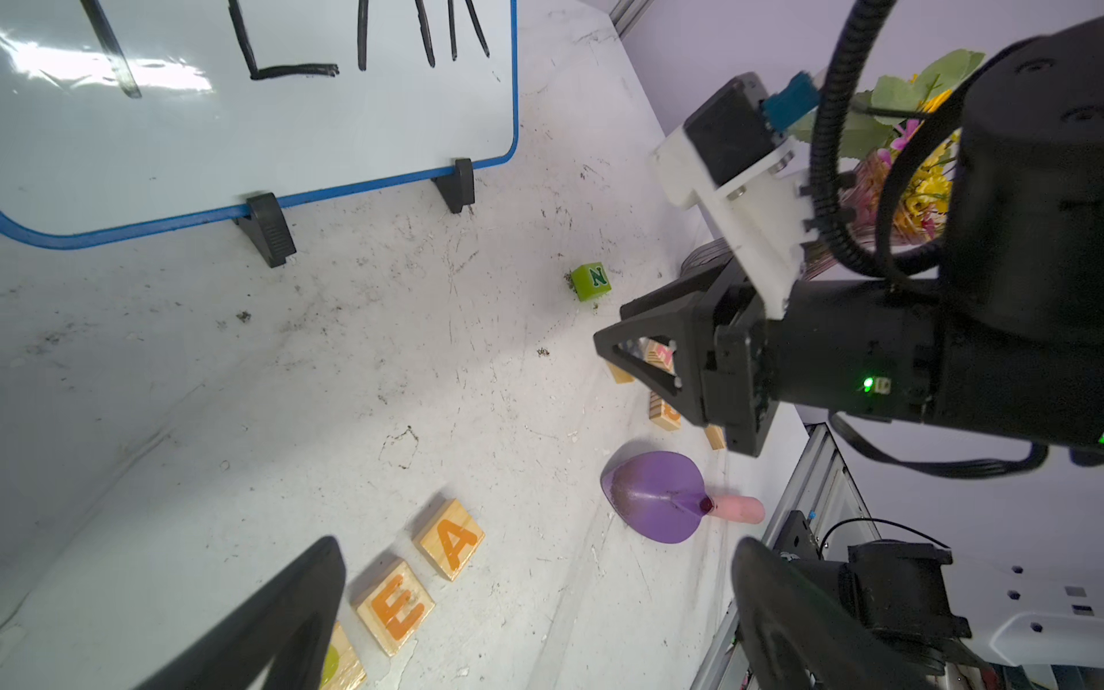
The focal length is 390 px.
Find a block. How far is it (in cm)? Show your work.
Pixel: (450, 537)
Opposite edges: (432, 519), (470, 557)
Size in the image = sqrt((470 - 432)**2 + (557 - 519)**2) = 54 px
Actual size ~ 3.2 cm
Distance = focal length * actual size / size in the image = 390 * 3.2 / 54 = 23.1 cm
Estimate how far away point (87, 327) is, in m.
0.175
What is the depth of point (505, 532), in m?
0.261
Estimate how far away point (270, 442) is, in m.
0.201
